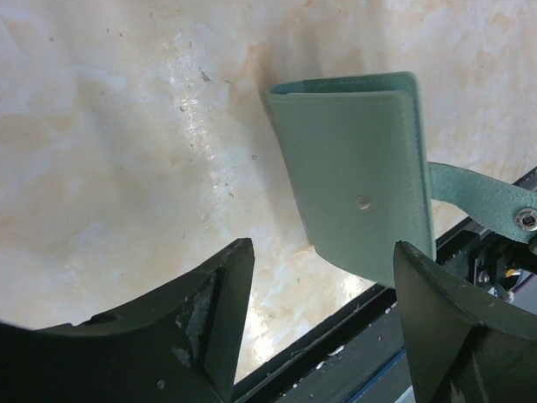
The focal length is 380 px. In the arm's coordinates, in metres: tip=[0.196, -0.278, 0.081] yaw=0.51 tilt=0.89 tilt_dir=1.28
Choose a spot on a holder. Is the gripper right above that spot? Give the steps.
Holder: at (354, 198)
Where the gripper would land: (237, 211)
Offset right in the picture ≈ 0.039 m
Offset up in the picture ≈ 0.010 m
Picture right, in the arm's axes = (cos(yaw), sin(yaw)) = (cos(0.51), sin(0.51)) = (0.873, 0.488)
Picture up, in the arm's axes = (-sin(yaw), cos(yaw)) = (-0.488, 0.873)
Move = offset right × picture right + offset up × picture up = 0.039 × (0.873, 0.488) + 0.010 × (-0.488, 0.873) = (0.029, 0.028) m
New position = tip + move = (0.196, -0.278) + (0.029, 0.028) = (0.225, -0.250) m
Distance to move = √(0.029² + 0.028²) = 0.040 m
Lined up (within 0.02 m)? 0.040 ≥ 0.02, so no
